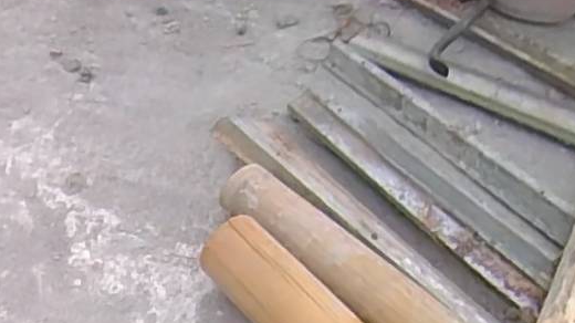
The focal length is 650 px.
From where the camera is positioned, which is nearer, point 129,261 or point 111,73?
point 129,261

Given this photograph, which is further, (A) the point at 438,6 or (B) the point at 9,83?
(A) the point at 438,6

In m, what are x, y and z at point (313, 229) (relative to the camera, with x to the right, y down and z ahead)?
(0.026, 0.071, 0.675)

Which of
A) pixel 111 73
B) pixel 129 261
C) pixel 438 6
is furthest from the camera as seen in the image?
pixel 438 6

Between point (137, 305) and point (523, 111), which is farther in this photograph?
point (523, 111)

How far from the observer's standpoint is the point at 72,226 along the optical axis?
0.743 metres

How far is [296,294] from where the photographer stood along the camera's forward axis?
581mm

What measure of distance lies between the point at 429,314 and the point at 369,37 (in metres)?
0.510

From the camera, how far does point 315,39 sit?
1010mm

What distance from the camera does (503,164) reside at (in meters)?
0.823

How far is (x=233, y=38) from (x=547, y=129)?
1.539 ft

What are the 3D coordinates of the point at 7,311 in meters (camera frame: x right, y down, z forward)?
(-0.296, 0.158, 0.657)

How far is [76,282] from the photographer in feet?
2.266

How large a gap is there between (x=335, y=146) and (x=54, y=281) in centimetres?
36.1

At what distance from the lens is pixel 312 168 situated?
787 millimetres

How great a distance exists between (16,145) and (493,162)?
0.608 meters

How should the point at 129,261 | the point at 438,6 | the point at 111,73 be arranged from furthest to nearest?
1. the point at 438,6
2. the point at 111,73
3. the point at 129,261

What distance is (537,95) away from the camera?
2.961 ft

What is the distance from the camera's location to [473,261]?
0.676 m

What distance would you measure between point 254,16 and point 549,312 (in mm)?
672

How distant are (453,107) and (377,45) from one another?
161 millimetres

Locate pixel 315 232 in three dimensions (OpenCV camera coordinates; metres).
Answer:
(0.028, 0.074, 0.672)

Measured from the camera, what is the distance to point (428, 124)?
2.857 feet
